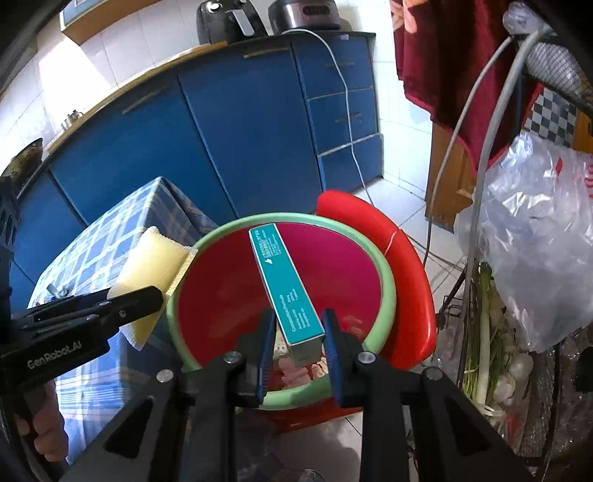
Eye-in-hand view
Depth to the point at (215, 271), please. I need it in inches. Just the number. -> 11.8
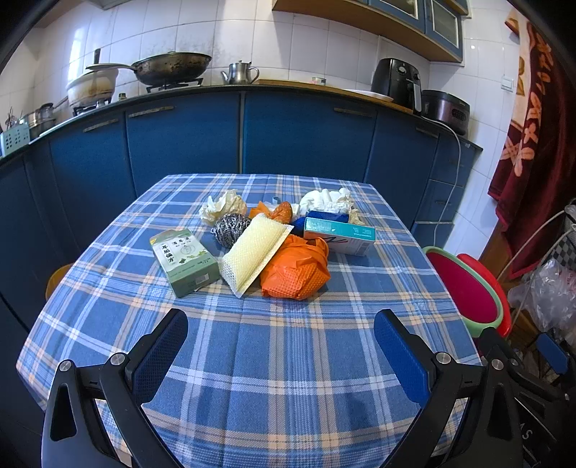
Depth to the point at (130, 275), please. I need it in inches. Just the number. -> 9.0
